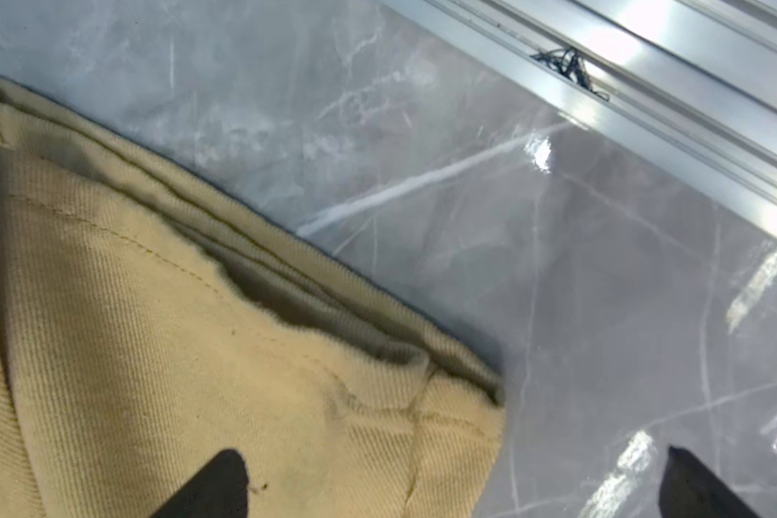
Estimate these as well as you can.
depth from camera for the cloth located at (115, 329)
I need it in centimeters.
15.9 cm
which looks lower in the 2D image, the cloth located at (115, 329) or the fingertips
the fingertips
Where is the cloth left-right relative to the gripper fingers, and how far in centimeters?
11.4 cm left
